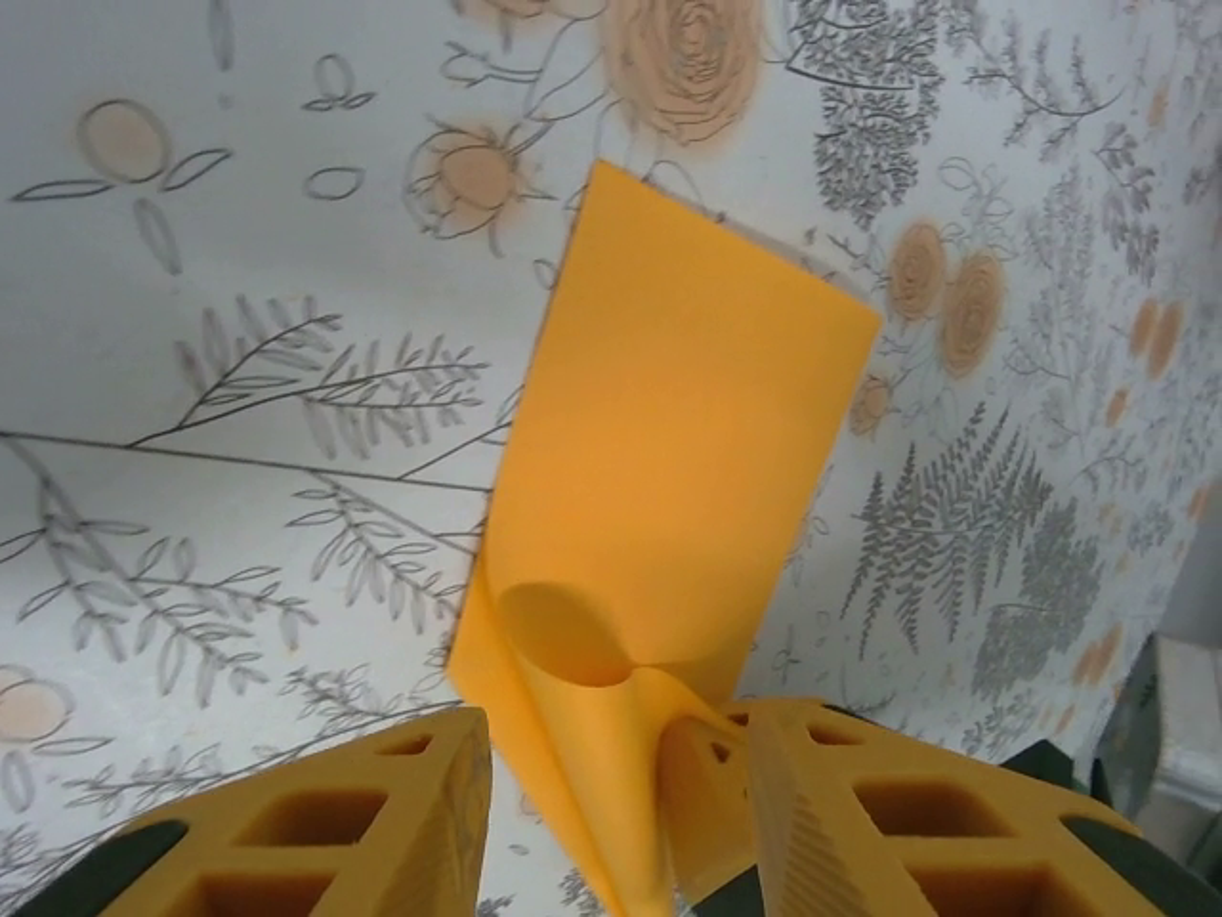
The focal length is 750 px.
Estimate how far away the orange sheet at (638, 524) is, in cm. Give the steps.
Physical size ≈ 13.7 cm
Edge pixels: (538, 807), (740, 238)
Size in the image = √((740 - 538)² + (807 - 238)²) = 604 px
Depth = focal length × physical size / size in the image = 750 × 13.7 / 604 = 17.0 cm
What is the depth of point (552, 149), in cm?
12.9
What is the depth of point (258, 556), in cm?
11.7
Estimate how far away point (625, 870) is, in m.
0.18
